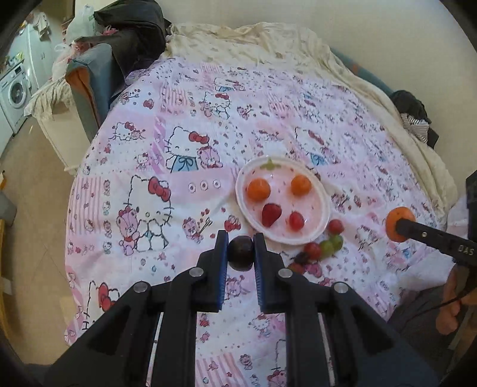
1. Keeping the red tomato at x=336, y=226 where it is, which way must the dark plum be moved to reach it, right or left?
right
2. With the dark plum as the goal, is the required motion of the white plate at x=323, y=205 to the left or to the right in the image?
left
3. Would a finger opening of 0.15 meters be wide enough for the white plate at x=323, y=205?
No
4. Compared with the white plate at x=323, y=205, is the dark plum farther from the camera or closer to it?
closer
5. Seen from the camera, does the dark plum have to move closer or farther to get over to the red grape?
farther
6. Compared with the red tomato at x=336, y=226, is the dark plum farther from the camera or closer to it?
closer
